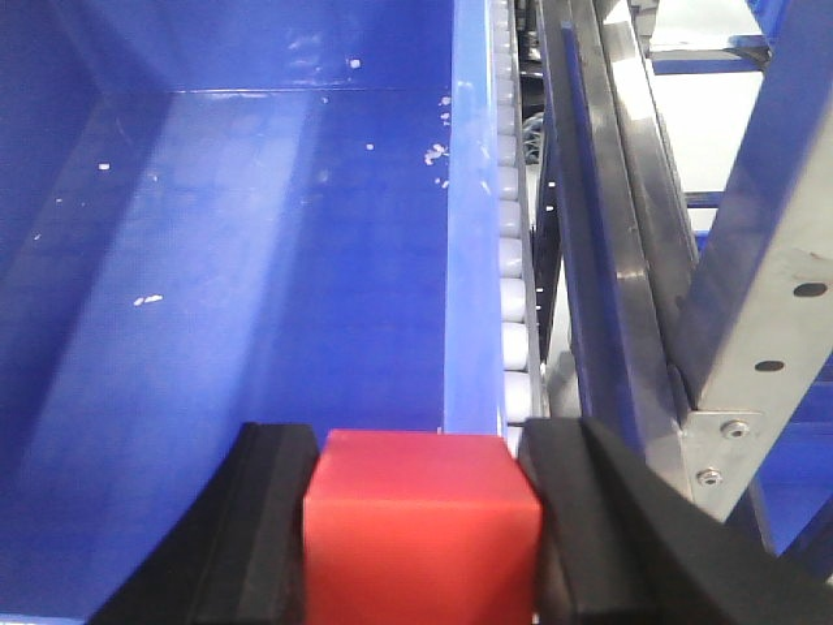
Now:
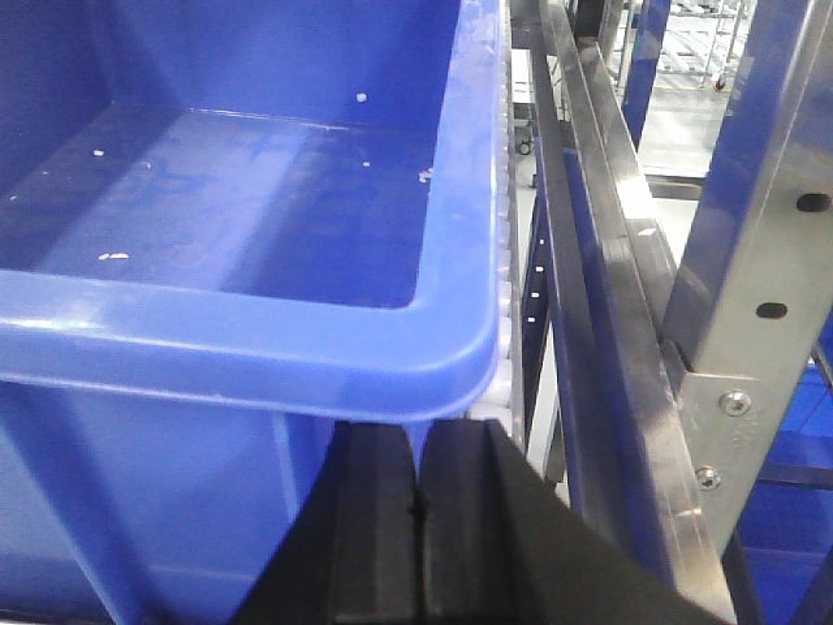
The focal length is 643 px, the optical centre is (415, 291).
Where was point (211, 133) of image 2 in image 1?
[209, 124]
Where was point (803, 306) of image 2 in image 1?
[800, 361]
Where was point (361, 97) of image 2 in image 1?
[355, 63]
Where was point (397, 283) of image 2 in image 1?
[416, 301]
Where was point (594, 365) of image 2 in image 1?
[607, 368]
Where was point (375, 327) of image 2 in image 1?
moved
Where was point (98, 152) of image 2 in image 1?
[103, 166]
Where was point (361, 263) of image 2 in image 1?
[379, 280]
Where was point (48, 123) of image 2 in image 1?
[49, 145]
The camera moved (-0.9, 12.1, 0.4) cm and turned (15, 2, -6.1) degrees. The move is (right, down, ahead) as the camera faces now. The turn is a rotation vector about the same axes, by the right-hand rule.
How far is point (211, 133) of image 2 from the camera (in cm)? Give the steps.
In image 1: (209, 124)
Lens distortion: small
With the camera's turn undone = (209, 124) rotated by (-15, -2, 6.1) degrees = (202, 273)
Shift in y = 273 - 133 = 140 px
Pixels from centre = 273 - 291 = -18 px
Depth = (focal length * move down - pixels from centre * move ahead) / shift = (643 * 12.1 - (-18) * 0.4) / 140 = (7780.3 - (-7.2)) / 140 = 7787.5 / 140 = 55.6 cm
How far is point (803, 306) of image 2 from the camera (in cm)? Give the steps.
In image 1: (800, 361)
Lens distortion: small
With the camera's turn undone = (800, 361) rotated by (-15, -2, 6.1) degrees = (778, 580)
Shift in y = 580 - 306 = 274 px
Pixels from centre = 580 - 291 = 289 px
Depth = (focal length * move down - pixels from centre * move ahead) / shift = (643 * 12.1 - 289 * 0.4) / 274 = (7780.3 - 115.6) / 274 = 7664.7 / 274 = 28.0 cm
